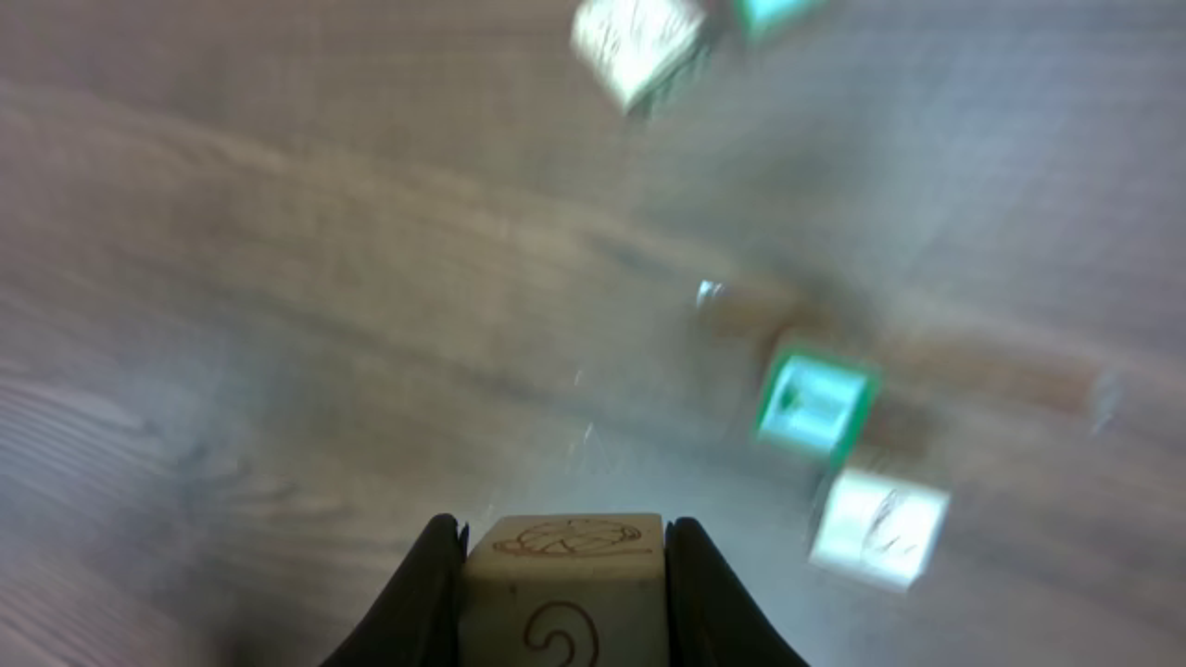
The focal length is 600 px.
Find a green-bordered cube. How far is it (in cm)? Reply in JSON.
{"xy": [821, 390], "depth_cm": 18.0}
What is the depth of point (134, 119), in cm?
29.3
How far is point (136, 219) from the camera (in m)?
0.304
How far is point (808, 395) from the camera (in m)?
0.182
